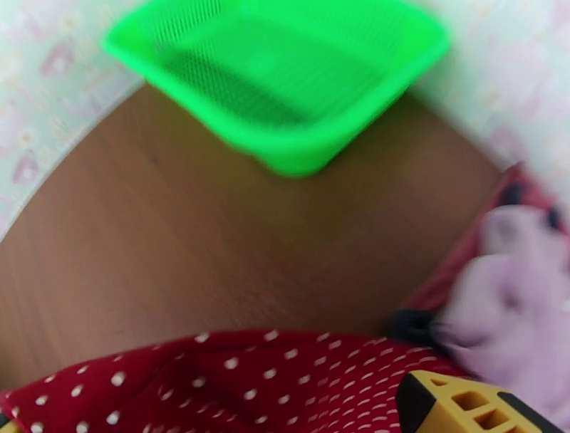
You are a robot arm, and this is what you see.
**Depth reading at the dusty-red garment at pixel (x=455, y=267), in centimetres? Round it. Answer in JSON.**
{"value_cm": 22}

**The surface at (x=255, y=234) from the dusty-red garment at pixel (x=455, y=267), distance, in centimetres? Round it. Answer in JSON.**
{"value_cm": 17}

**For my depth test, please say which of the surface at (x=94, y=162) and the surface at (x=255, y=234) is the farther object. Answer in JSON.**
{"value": "surface at (x=94, y=162)"}

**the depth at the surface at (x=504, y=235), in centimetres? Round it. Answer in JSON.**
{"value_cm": 18}

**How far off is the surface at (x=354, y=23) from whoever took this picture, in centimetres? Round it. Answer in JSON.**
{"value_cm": 28}

